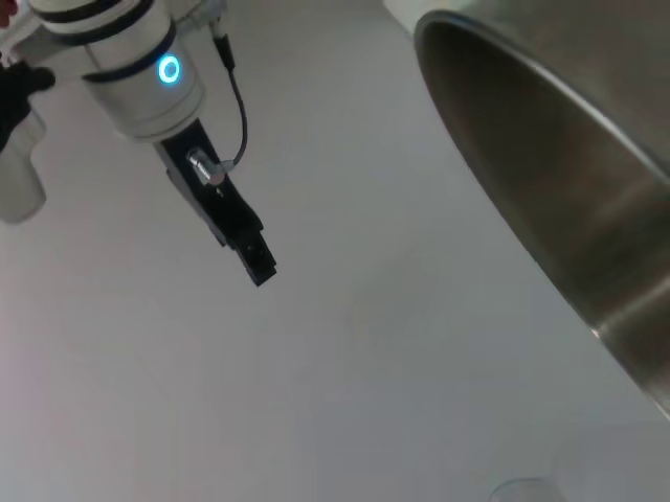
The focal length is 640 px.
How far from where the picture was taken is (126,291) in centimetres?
52.2

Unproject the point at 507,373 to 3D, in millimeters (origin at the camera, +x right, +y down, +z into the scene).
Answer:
(144, 97, 517)

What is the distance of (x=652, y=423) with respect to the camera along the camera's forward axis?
509mm

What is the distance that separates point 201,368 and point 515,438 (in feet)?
0.845

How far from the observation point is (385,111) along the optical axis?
53.6 centimetres

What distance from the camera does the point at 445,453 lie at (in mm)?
512

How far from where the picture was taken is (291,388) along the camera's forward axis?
51.8cm

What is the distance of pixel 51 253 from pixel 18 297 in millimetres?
44

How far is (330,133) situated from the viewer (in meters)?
0.534

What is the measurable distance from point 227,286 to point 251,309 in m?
0.027

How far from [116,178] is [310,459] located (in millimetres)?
278

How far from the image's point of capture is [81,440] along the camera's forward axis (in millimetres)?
512

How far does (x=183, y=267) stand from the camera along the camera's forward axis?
0.524 metres

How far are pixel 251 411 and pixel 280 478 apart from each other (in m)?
0.057

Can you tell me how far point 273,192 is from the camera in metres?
0.530

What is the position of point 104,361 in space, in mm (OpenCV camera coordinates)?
(-180, 87, 518)

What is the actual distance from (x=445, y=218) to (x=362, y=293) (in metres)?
0.093

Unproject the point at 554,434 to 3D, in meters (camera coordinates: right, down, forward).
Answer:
(0.180, 0.144, 0.511)
